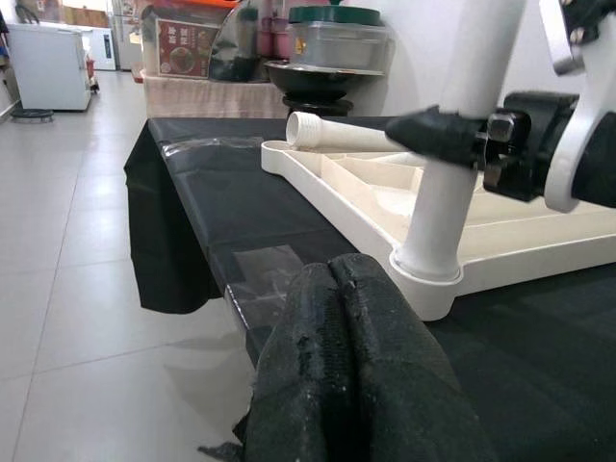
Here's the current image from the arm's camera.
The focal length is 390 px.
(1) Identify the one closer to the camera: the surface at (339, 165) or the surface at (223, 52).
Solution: the surface at (339, 165)
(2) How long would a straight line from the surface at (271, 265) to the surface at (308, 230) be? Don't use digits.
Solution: eighty millimetres
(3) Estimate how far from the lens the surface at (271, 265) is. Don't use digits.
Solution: three hundred forty-six millimetres
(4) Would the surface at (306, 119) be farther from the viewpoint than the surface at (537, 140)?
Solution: yep
